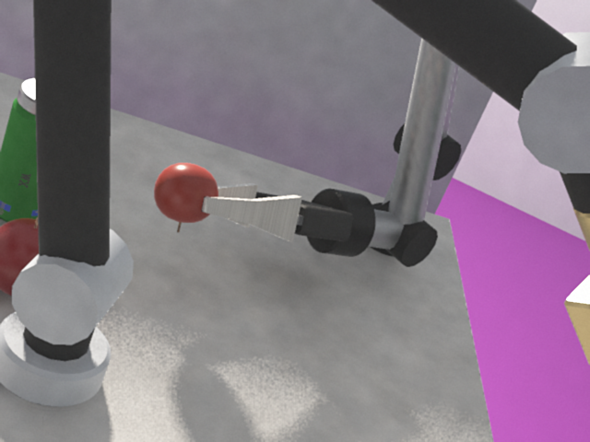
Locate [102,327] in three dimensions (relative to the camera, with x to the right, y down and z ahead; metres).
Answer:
(-0.173, 0.096, 1.057)

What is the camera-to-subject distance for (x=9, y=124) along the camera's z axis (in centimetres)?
110.3

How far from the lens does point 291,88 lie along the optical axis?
1.53 m

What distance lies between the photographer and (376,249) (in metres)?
1.35

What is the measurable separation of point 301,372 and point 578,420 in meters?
1.83

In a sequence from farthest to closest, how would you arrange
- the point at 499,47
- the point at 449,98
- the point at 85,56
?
the point at 449,98 → the point at 85,56 → the point at 499,47

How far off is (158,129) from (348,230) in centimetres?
35.6

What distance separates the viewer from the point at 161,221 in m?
1.25

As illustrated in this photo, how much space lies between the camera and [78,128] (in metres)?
0.85

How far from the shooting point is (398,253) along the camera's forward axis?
1.26 m

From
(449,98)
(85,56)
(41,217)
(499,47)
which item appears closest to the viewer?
(499,47)

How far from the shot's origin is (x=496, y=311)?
3.09m

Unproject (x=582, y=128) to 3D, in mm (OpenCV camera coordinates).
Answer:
(178, -57, 727)

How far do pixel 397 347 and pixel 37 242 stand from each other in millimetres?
391

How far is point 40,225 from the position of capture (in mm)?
898

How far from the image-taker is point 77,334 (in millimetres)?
908

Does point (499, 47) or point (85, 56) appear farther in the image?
point (85, 56)

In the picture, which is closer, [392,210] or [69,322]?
[69,322]

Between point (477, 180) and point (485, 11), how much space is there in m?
3.01

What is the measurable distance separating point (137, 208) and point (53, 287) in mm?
363

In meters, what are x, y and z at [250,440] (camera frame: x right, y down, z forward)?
(-0.038, 0.187, 0.996)

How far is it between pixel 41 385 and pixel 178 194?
0.758 feet

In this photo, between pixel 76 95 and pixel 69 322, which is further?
pixel 69 322
